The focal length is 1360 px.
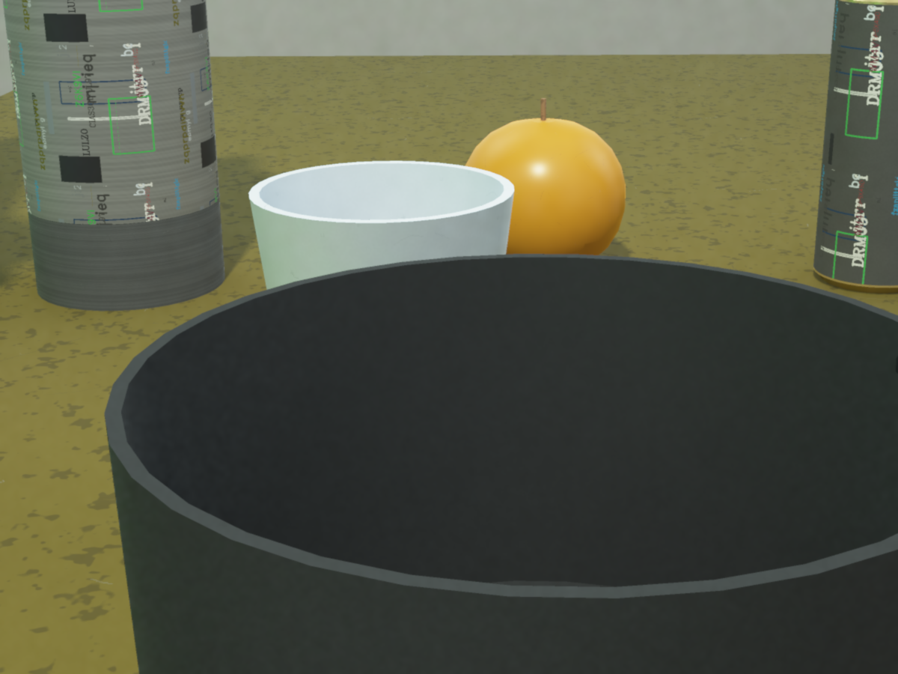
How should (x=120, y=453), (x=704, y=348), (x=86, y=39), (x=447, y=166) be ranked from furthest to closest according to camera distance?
(x=86, y=39) → (x=447, y=166) → (x=704, y=348) → (x=120, y=453)

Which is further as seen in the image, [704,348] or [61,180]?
[61,180]

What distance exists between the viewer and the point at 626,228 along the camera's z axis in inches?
28.82

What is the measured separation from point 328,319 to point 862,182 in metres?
0.353

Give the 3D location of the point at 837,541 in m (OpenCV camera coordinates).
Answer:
(0.091, 0.048, 0.319)

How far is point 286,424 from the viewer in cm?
32.8

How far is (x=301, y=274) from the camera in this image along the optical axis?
38.4 cm

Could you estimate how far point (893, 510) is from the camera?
29.9cm

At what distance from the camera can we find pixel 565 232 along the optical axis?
2.019 feet

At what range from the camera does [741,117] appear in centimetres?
103.7

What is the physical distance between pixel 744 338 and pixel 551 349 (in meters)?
0.050

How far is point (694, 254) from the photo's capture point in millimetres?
683

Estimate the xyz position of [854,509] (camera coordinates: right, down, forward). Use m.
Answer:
(0.093, 0.040, 0.312)

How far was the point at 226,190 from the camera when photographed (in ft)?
2.712

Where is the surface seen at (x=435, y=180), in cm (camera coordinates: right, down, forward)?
(-0.4, -5.1, 43.9)

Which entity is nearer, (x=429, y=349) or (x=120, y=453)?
(x=120, y=453)

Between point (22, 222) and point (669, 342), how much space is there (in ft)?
1.691

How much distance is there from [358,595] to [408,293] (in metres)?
0.154

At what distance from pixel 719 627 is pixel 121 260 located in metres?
0.457

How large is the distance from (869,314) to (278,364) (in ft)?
0.445

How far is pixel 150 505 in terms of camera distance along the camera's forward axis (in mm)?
219

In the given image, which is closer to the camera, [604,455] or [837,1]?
[604,455]

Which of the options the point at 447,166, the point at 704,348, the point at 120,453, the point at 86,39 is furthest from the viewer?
the point at 86,39
